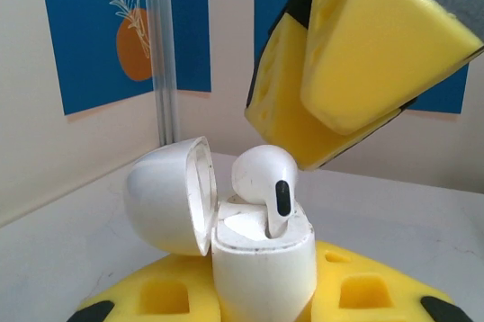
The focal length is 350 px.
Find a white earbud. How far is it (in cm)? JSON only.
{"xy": [263, 174], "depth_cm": 7.5}
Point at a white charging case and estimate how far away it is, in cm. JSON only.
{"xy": [263, 270], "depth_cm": 6.0}
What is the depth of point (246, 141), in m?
0.842
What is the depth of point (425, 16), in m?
0.077
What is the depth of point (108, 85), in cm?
72.0
